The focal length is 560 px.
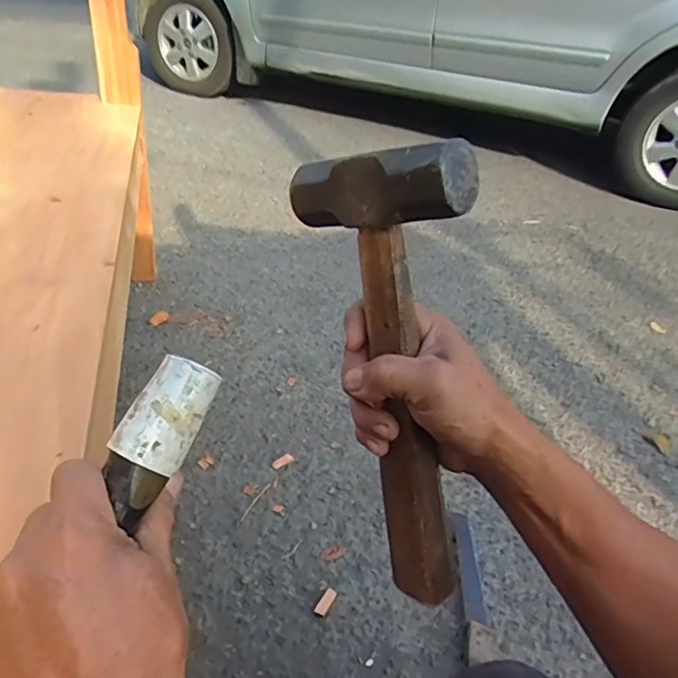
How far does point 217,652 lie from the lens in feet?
2.457

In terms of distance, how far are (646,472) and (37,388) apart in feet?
3.779

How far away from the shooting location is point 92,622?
220 mm

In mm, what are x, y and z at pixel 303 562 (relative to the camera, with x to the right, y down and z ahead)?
(-56, 350, 875)

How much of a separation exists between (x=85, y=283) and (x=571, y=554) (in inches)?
22.52

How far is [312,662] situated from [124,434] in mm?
631

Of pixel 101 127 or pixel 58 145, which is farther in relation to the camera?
pixel 101 127

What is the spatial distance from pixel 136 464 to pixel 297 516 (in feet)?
2.402

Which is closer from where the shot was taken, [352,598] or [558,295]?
[352,598]

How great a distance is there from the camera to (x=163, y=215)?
204.6 centimetres

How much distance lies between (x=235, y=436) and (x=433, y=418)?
825mm

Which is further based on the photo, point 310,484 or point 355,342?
point 310,484

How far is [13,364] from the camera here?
528 millimetres

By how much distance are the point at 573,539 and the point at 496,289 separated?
5.009 feet

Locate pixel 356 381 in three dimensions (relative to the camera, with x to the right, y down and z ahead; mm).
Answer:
(11, 26, 339)

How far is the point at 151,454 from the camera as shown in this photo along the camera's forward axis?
0.869 feet

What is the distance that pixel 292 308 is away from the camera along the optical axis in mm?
1520

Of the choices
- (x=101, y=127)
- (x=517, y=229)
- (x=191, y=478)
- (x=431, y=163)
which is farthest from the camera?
(x=517, y=229)

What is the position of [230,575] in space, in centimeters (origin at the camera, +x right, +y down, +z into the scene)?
(-16.5, 35.9, 84.4)

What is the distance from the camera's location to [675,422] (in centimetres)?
132.2

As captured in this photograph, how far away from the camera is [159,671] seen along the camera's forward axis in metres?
0.223

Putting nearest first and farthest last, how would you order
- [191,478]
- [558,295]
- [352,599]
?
[352,599] → [191,478] → [558,295]

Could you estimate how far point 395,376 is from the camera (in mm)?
320
